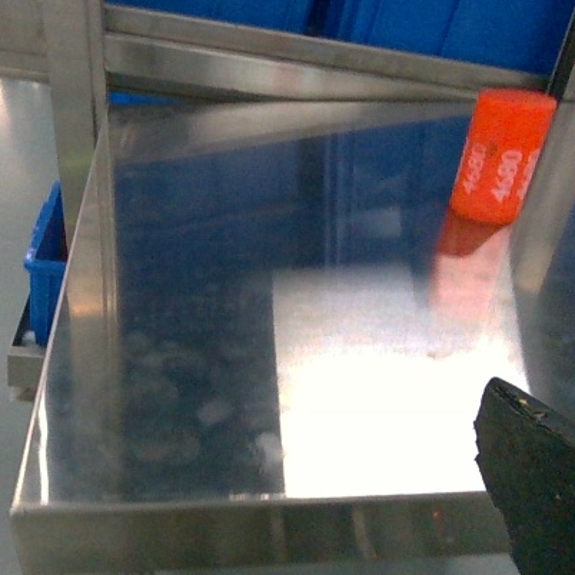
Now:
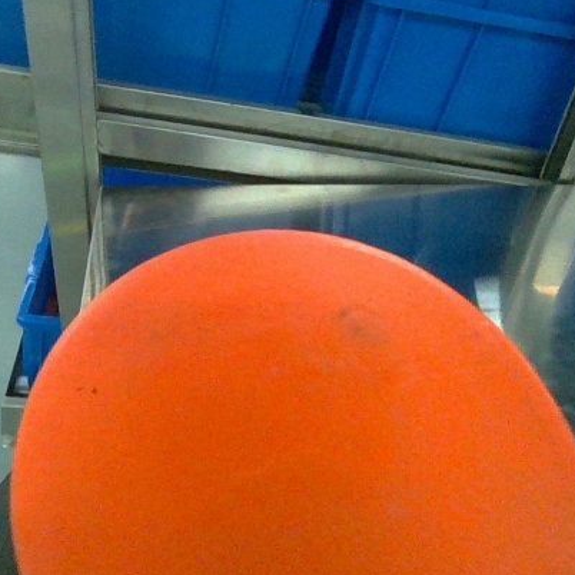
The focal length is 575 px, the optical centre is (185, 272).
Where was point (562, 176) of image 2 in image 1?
[566, 97]
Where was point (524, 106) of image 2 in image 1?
[525, 31]
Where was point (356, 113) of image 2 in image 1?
[359, 39]
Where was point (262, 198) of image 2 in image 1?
[267, 111]
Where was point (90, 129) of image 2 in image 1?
[97, 42]
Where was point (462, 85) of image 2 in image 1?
[463, 9]
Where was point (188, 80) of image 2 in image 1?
[192, 12]
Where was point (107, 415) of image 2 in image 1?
moved
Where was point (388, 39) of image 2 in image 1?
out of view
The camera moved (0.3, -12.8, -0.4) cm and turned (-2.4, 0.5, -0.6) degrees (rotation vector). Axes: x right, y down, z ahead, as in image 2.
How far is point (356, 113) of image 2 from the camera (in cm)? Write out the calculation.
In image 1: (359, 39)
Lens distortion: small
Without the rotation = (359, 39) rotated by (2.4, -0.5, 0.6) degrees = (359, 13)
Parallax in y = 13 - 113 = -100 px
Pixels from centre = 13 - 272 = -259 px
Depth = (focal length · move down - pixels from centre · move ahead) / parallax = (575 · (-12.8) - (-259) · (-0.4)) / (-100) = (-7360 - 103.6) / (-100) = -7463.6 / (-100) = 74.6 cm
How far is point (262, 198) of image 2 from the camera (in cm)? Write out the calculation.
In image 1: (267, 111)
Lens distortion: small
Without the rotation = (267, 111) rotated by (2.4, -0.5, 0.6) degrees = (265, 86)
Parallax in y = 86 - 198 = -112 px
Pixels from centre = 86 - 272 = -186 px
Depth = (focal length · move down - pixels from centre · move ahead) / parallax = (575 · (-12.8) - (-186) · (-0.4)) / (-112) = (-7360 - 74.4) / (-112) = -7434.4 / (-112) = 66.4 cm
